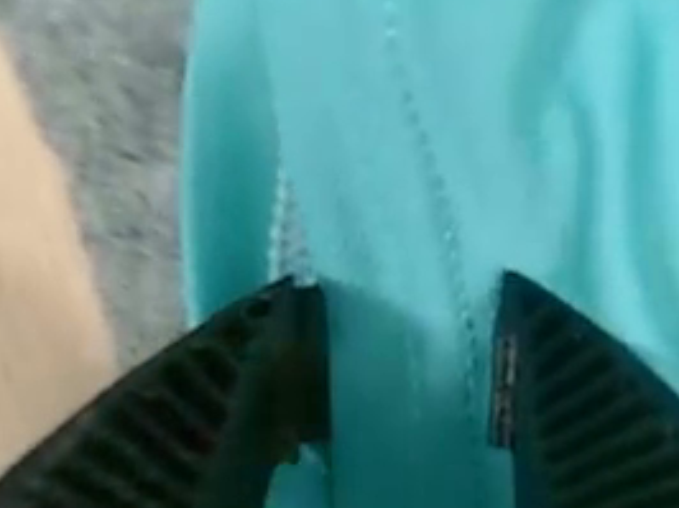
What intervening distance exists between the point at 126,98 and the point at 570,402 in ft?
0.182

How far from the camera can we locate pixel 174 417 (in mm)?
108

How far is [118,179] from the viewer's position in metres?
0.129

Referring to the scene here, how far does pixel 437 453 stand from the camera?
5.21 inches

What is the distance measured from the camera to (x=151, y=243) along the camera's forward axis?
133 millimetres

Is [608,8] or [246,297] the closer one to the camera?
[608,8]

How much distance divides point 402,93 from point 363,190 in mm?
12

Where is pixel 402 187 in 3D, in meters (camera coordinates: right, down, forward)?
(0.006, -0.007, 0.116)

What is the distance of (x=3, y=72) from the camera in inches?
5.01

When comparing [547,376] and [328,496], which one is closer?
[547,376]

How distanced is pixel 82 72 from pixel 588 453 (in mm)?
64

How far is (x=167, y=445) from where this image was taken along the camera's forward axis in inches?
4.12

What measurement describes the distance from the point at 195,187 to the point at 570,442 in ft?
0.154

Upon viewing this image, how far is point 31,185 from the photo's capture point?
0.445 feet

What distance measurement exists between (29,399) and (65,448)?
5.5cm

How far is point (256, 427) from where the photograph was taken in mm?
114

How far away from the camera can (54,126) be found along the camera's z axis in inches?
5.05

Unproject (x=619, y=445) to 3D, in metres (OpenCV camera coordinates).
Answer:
(0.024, 0.017, 0.101)

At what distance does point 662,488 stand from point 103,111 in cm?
6.8

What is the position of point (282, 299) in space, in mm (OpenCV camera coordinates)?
(-6, 5, 122)
